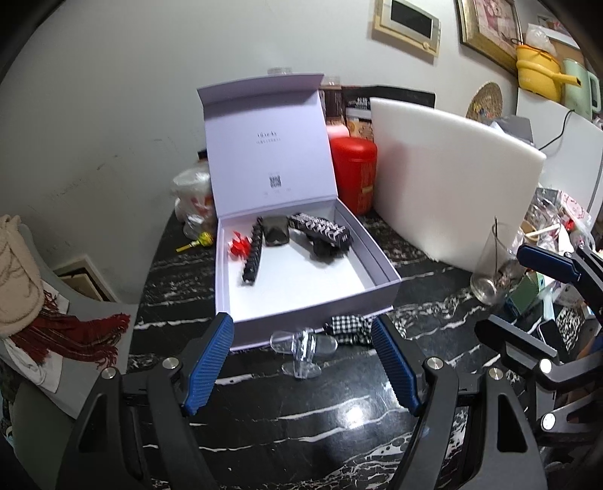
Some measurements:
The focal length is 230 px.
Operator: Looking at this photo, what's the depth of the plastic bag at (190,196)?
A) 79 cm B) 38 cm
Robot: B
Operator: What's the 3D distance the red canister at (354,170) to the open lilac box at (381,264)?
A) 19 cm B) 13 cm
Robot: A
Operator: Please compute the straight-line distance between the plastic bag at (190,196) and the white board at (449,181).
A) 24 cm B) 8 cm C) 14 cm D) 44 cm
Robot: D
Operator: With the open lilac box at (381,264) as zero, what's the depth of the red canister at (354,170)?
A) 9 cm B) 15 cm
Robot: A
